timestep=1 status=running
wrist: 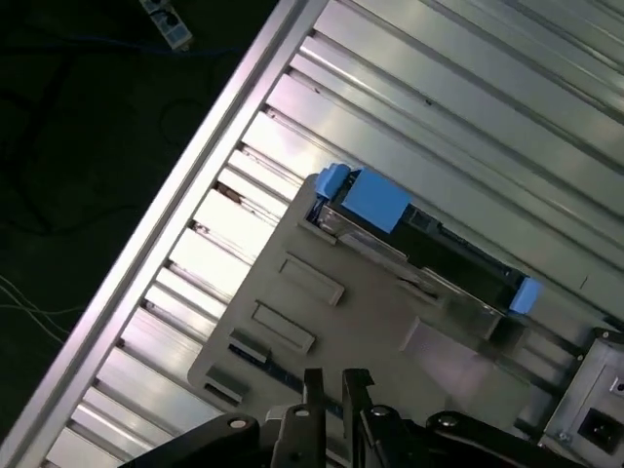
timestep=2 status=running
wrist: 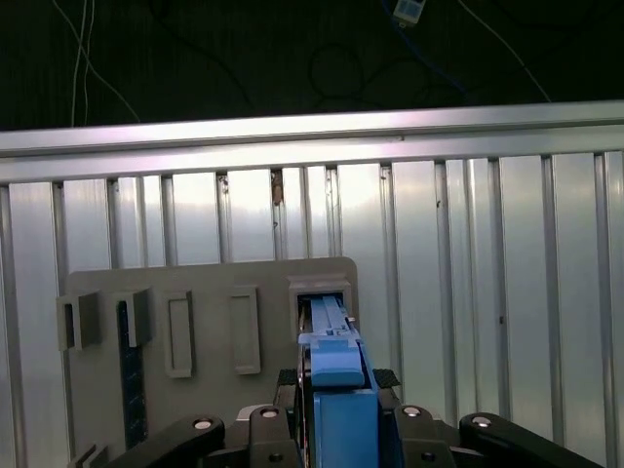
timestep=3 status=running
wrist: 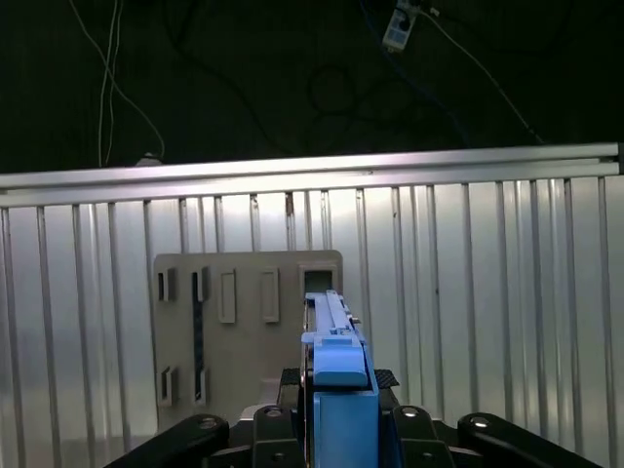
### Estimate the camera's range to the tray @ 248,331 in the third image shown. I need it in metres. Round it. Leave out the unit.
0.43

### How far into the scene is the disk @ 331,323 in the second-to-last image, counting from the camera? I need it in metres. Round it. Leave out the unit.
0.17

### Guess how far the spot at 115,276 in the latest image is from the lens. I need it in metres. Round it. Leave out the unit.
0.43

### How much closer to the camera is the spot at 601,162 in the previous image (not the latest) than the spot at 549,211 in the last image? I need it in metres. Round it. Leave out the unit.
0.15

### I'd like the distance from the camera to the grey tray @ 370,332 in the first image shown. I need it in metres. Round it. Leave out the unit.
0.32

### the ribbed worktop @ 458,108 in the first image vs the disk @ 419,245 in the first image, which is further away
ribbed worktop

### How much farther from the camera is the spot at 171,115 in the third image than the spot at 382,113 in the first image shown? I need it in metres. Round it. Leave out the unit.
0.90

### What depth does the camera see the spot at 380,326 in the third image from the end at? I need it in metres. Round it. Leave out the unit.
0.32

